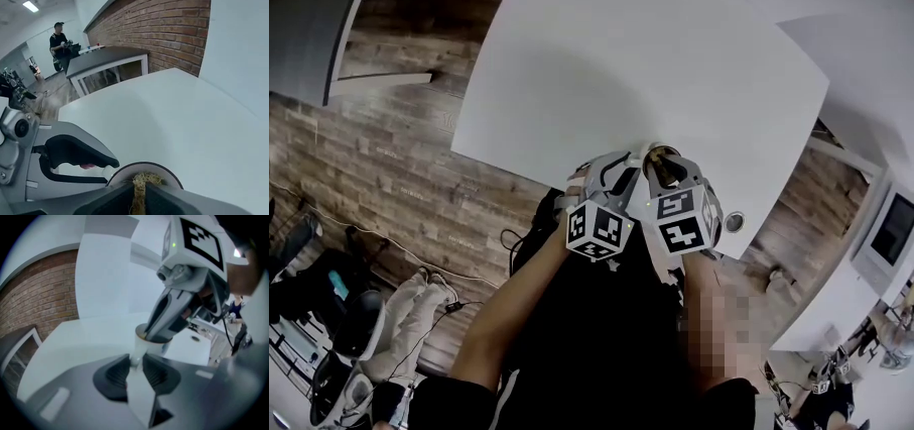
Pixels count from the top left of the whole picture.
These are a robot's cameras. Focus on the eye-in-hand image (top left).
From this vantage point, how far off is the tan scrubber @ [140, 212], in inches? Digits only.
2.9
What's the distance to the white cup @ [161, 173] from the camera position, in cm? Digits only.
9.5
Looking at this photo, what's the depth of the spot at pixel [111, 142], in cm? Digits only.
22.9
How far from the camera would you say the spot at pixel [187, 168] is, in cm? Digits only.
15.8
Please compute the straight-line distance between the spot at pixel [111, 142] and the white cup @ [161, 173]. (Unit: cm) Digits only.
15.9
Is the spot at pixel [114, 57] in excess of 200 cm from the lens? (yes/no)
No.
